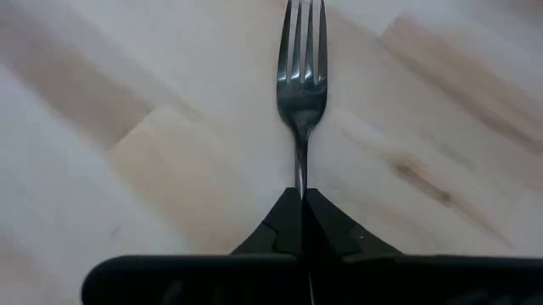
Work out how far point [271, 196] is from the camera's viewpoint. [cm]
11.0 cm

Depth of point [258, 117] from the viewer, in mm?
121 mm

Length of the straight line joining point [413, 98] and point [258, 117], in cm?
7.0 cm

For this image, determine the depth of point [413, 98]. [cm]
12.4 cm

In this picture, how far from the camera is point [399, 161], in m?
0.115 m

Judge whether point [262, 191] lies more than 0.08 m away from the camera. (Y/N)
Y

